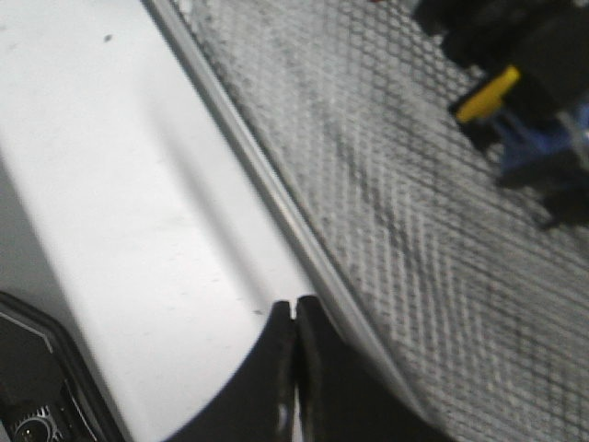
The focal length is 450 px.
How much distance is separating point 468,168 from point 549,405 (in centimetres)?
10.8

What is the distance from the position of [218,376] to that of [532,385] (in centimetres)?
13.2

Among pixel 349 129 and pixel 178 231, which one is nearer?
pixel 178 231

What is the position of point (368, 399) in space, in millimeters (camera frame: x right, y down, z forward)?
(12, 29, 70)

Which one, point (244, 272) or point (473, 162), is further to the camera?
point (473, 162)

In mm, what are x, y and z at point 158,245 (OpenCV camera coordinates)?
(-54, 14, 186)

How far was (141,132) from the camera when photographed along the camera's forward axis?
0.20 metres

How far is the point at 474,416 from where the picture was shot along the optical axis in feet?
0.62

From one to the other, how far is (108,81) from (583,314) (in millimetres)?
237

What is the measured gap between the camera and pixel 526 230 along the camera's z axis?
0.21 m

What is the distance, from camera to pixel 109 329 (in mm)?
175

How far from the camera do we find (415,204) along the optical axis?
0.21 metres

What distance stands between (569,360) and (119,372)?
0.615 feet

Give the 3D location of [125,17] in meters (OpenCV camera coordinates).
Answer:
(-0.078, -0.090, 0.214)

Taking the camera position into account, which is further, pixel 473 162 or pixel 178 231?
pixel 473 162

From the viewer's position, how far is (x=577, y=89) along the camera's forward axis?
0.18 metres

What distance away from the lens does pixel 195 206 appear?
192 mm

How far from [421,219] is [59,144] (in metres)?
0.16

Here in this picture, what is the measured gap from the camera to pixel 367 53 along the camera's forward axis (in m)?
0.23

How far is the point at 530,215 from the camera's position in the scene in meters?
0.21

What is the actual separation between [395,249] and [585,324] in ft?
0.30
